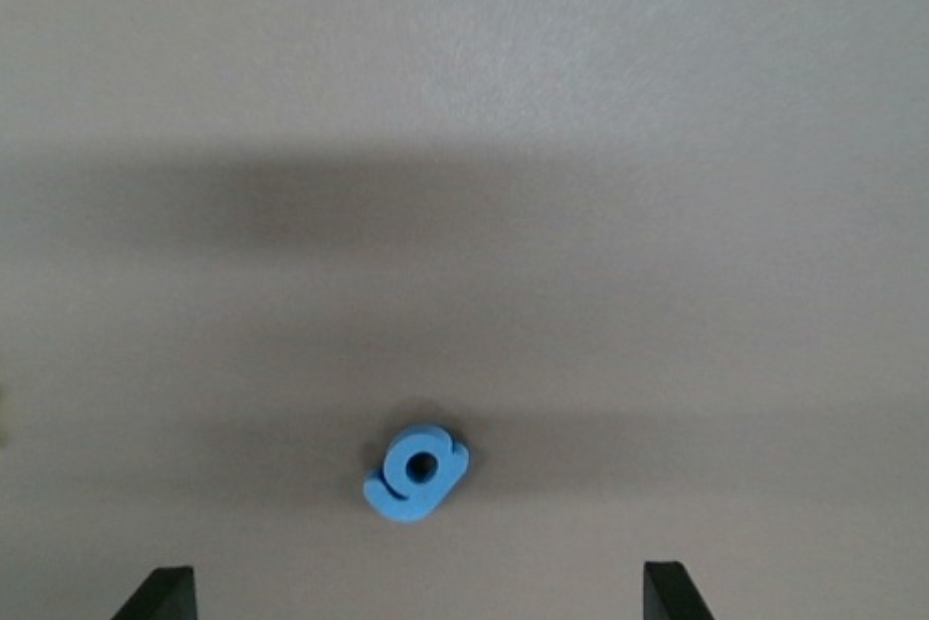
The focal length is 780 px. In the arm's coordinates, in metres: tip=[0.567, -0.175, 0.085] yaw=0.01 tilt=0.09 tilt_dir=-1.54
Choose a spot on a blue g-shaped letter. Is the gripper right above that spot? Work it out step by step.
Blue g-shaped letter: pixel (417, 472)
Going straight down, the gripper lands at: (433, 435)
Offset right in the picture ~ -0.006 m
Offset up in the picture ~ -0.015 m
Picture right, in the arm's axes = (cos(yaw), sin(yaw)) = (cos(0.01), sin(0.01)) = (1.000, 0.010)
Picture up, in the arm's axes = (-sin(yaw), cos(yaw)) = (-0.010, 1.000)
Move = offset right * picture right + offset up * picture up = -0.006 * (1.000, 0.010) + (-0.015) * (-0.010, 1.000) = (-0.006, -0.015) m
New position = tip + move = (0.567, -0.175) + (-0.006, -0.015) = (0.561, -0.190) m
Length of the move = sqrt((-0.006)**2 + (-0.015)**2) = 0.016 m
Lined up (within 0.02 m)? 0.016 < 0.02, so yes
